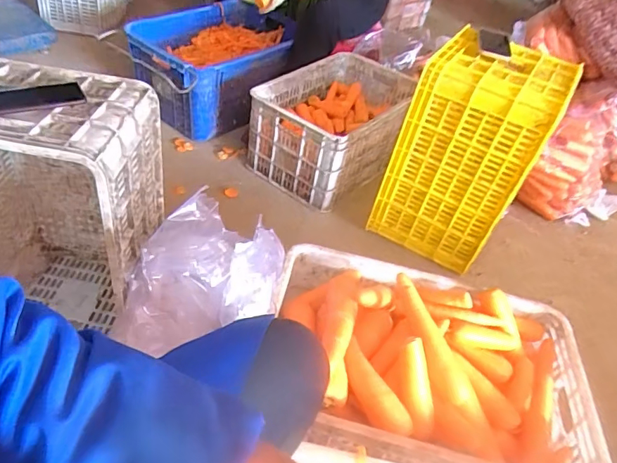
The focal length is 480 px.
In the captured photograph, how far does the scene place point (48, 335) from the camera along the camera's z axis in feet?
1.08

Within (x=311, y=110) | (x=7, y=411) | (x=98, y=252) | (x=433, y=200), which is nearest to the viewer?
(x=7, y=411)

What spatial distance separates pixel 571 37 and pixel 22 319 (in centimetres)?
200.2

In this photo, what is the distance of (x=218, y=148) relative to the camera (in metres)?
1.63

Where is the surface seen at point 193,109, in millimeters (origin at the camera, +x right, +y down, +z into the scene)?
(-374, -397, 1531)

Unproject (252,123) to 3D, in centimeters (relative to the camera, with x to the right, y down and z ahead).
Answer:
(-17.2, -33.0, 145.9)

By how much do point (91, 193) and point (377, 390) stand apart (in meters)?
0.73

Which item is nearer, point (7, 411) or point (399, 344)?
point (7, 411)

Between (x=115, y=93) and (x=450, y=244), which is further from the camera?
(x=450, y=244)

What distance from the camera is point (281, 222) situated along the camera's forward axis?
1.52 metres

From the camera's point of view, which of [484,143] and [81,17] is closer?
[484,143]

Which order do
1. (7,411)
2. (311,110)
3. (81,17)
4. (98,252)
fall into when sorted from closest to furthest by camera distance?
(7,411) → (98,252) → (311,110) → (81,17)

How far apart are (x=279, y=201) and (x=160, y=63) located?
57.4 cm

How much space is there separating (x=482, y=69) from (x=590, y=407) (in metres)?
0.74

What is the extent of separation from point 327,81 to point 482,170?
28.60 inches

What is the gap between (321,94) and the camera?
172.1 centimetres

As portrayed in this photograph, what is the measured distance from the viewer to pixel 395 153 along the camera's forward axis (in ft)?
4.19

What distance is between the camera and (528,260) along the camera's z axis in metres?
1.50

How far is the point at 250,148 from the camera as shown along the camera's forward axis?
5.056ft

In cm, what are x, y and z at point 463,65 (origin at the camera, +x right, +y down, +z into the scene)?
(35.4, -38.5, 116.1)

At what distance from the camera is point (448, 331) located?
87.6 centimetres

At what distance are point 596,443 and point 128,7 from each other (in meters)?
2.40

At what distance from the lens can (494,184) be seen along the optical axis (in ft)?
3.96
